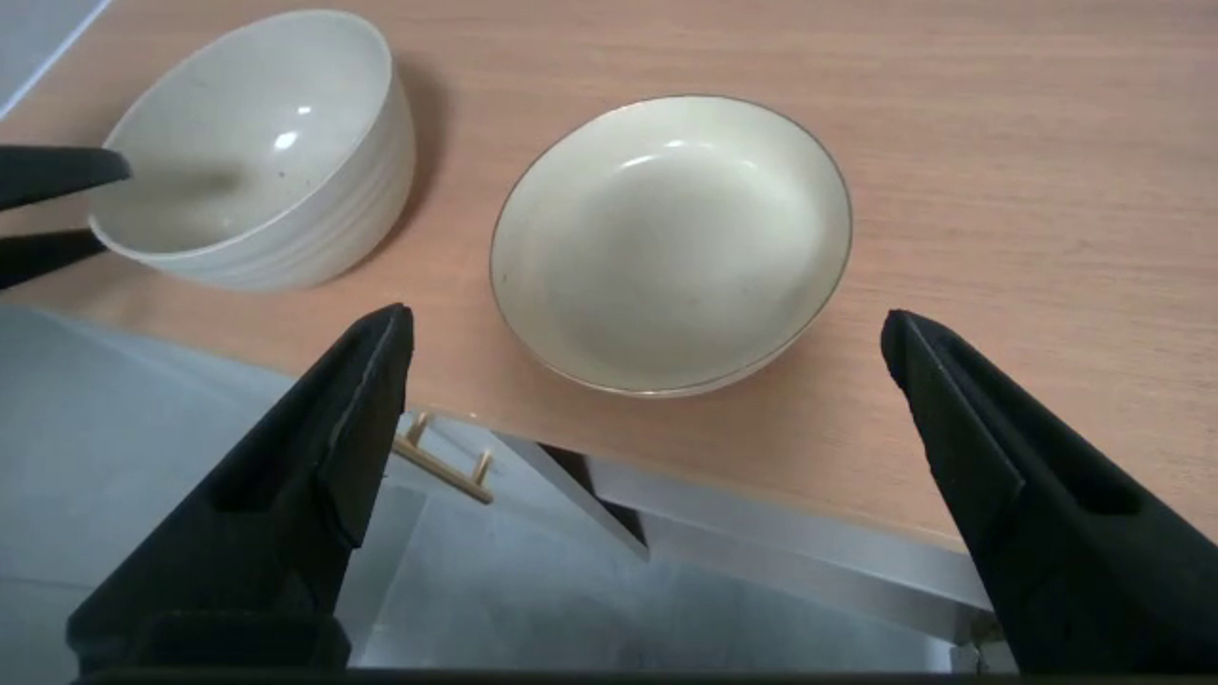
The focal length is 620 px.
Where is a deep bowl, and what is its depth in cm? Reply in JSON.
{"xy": [257, 155], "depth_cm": 34.4}
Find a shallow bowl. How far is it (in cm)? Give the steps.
Position in the image: (670, 242)
Edges: (550, 366), (794, 122)
Apparent span = √((794 − 550)² + (366 − 122)²) = 345 px
Physical span ≈ 15.4 cm
Distance = focal length × physical span / apparent span = 620 × 15.4 / 345 = 27.7 cm
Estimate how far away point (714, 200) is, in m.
0.299
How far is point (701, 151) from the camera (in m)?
0.308
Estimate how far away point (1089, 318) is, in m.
0.235
